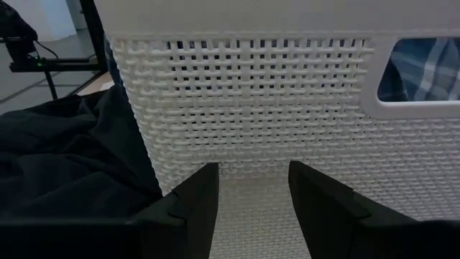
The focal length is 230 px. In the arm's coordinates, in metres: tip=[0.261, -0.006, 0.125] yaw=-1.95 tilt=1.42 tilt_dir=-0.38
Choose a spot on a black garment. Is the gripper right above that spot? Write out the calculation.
Black garment: at (77, 173)
Where the gripper would land: (252, 170)
Gap right in the image ~ -0.145 m
Gap up in the image ~ 0.071 m
Image right, in the arm's axes = (cos(yaw), sin(yaw)) = (cos(-1.95), sin(-1.95)) = (-0.370, -0.929)
Image up, in the arm's axes = (-sin(yaw), cos(yaw)) = (0.929, -0.370)
Move = gap right * image right + gap up * image up = -0.145 * (-0.370, -0.929) + 0.071 * (0.929, -0.370) = (0.120, 0.108) m
Target = tip + move = (0.261, -0.006) + (0.120, 0.108) = (0.381, 0.102) m
Length of the move = sqrt(0.120**2 + 0.108**2) = 0.161 m
Lined up (within 0.02 m)? 0.161 >= 0.02, so no
